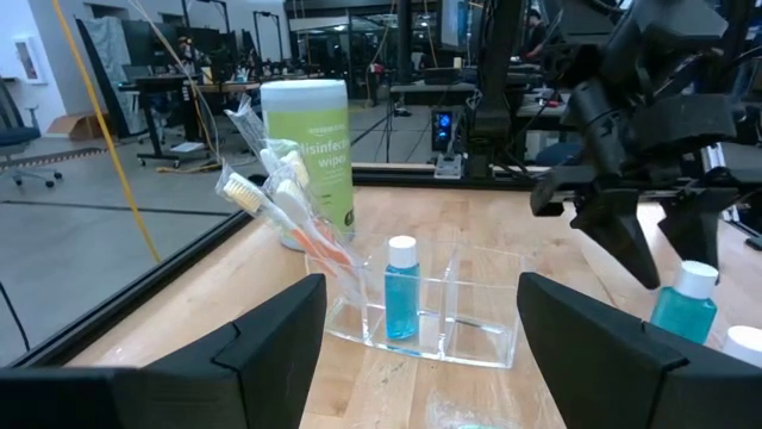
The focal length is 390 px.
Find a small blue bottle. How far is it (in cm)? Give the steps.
Position in the image: (403, 272)
Edges: (385, 287), (418, 287)
Size in the image = 418 − 385 = 33 px
True size ≈ 2.8 cm
Depth = focal length × true size ÷ size in the image = 390 × 2.8 ÷ 33 = 33.1 cm
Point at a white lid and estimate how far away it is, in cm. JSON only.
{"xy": [697, 278], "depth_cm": 24.3}
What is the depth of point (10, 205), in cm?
329.9
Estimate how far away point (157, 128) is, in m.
4.702
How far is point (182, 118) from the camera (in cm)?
455.2
